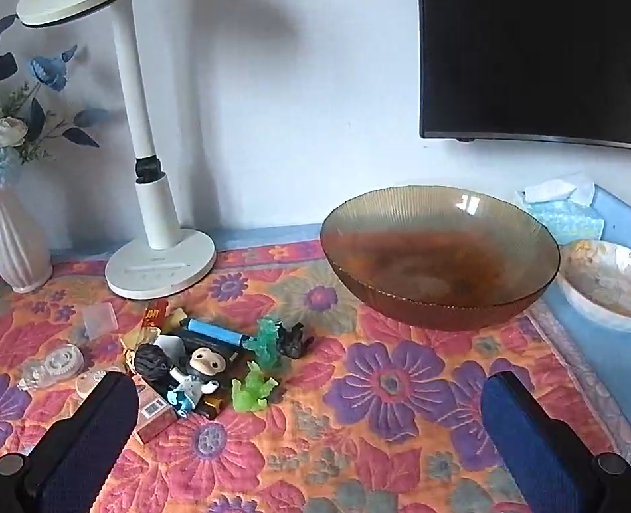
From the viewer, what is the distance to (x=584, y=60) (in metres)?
0.428

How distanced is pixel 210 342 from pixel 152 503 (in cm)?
17.3

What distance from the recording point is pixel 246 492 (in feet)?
0.853

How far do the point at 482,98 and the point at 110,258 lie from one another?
1.787 ft

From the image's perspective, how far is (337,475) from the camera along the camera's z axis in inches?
10.68

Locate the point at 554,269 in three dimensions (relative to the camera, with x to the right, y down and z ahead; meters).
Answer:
(0.239, 0.013, 0.359)

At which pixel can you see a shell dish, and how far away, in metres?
(617, 285), 0.439 metres

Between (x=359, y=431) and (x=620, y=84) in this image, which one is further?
(x=620, y=84)

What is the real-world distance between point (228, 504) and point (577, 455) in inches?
10.15

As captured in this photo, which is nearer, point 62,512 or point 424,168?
point 62,512

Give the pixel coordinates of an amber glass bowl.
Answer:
(440, 253)

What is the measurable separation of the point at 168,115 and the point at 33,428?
444 mm

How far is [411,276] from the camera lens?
492 mm

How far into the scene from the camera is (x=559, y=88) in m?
0.450

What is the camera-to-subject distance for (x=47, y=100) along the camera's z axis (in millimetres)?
475

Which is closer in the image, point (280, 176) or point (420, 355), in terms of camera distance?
point (420, 355)

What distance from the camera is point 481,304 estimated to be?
0.436 metres

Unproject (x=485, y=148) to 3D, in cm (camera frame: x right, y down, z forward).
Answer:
(27.1, -17.1, 59.6)

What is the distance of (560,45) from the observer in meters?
0.419
